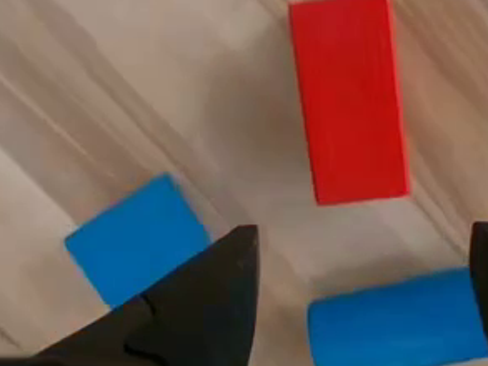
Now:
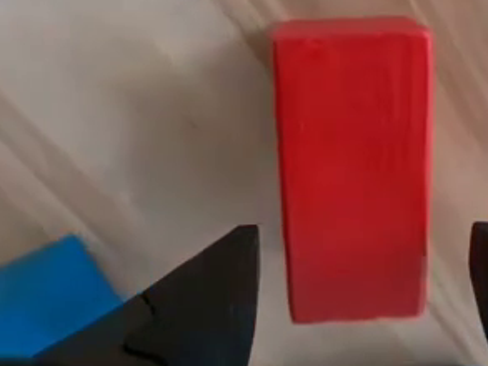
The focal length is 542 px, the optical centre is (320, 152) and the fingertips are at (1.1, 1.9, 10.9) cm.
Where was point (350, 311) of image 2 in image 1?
[358, 195]
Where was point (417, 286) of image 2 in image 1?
[403, 175]
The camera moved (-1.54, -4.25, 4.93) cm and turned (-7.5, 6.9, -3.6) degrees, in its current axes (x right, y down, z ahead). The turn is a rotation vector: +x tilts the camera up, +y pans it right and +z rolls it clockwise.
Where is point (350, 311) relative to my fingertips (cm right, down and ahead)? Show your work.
Match in image 1: (358, 195)
Lens distortion: small
Corrected for the turn = (358, 195) rotated by (7.5, -6.9, 3.6) degrees = (292, 124)
Shift in y = 124 − 311 = -187 px
Pixels from centre = 124 − 152 = -28 px
Depth = (focal length × move down − pixels from centre × move ahead) / shift = (542 × (-4.25) − (-28) × 4.93) / (-187) = (-2303.5 − (-138.04)) / (-187) = -2165.46 / (-187) = 11.6 cm
Right of the camera = (x − centre x) × depth / focal length = (350 − 320) × 11.6 / 542 = 0.6 cm
Down from the camera = (y − centre y) × depth / focal length = (311 − 152) × 11.6 / 542 = 3.4 cm
From the fingertips = (right, down, depth) − fingertips = (0.6, 3.4, 11.6) − (1.1, 1.9, 10.9) = (-0.5, 1.5, 0.7) cm
Between the fingers? maybe
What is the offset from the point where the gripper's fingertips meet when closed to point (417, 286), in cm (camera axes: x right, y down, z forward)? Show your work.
Match in image 1: (403, 175)
Lens distortion: small
Corrected for the turn = (403, 175) rotated by (7.5, -6.9, 3.6) degrees = (338, 107)
Shift in y = 107 − 286 = -179 px
Pixels from centre = 107 − 152 = -45 px
Depth = (focal length × move down − pixels from centre × move ahead) / shift = (542 × (-4.25) − (-45) × 4.93) / (-179) = (-2303.5 − (-221.85)) / (-179) = -2081.65 / (-179) = 11.6 cm
Right of the camera = (x − centre x) × depth / focal length = (417 − 320) × 11.6 / 542 = 2.1 cm
Down from the camera = (y − centre y) × depth / focal length = (286 − 152) × 11.6 / 542 = 2.9 cm
From the fingertips = (right, down, depth) − fingertips = (2.1, 2.9, 11.6) − (1.1, 1.9, 10.9) = (1.0, 1.0, 0.7) cm
Between the fingers? maybe
